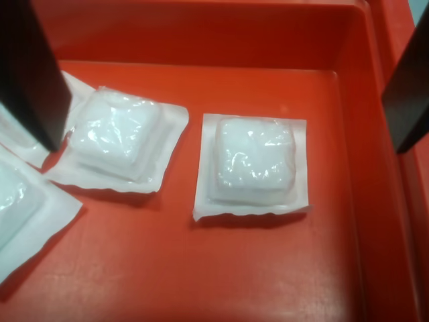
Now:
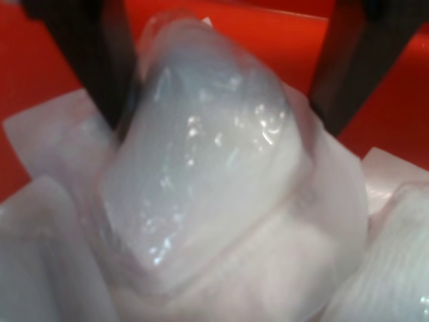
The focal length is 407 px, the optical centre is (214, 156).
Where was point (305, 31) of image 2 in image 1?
[91, 68]
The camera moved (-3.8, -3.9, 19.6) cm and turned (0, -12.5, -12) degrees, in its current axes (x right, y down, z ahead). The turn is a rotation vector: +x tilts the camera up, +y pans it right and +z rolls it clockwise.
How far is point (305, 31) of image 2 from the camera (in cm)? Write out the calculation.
Same point in image 1: (91, 68)
Lens distortion: small
Without the rotation = (91, 68) rotated by (0, 12.5, 12) degrees = (203, 57)
Shift in x = 203 - 305 = -102 px
Pixels from centre = 203 - 214 = -11 px
Depth = (focal length * move right - pixels from centre * move ahead) / shift = (407 * (-3.8) - (-11) * 19.6) / (-102) = (-1546.6 - (-215.6)) / (-102) = -1331 / (-102) = 13.0 cm
